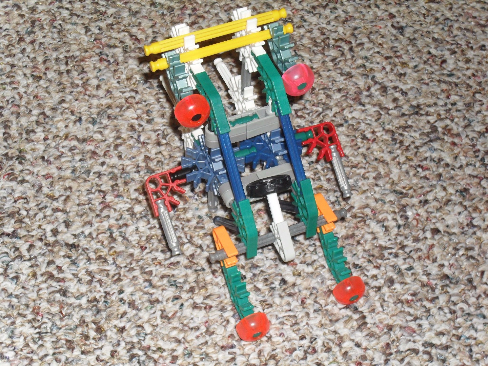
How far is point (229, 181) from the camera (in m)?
0.485
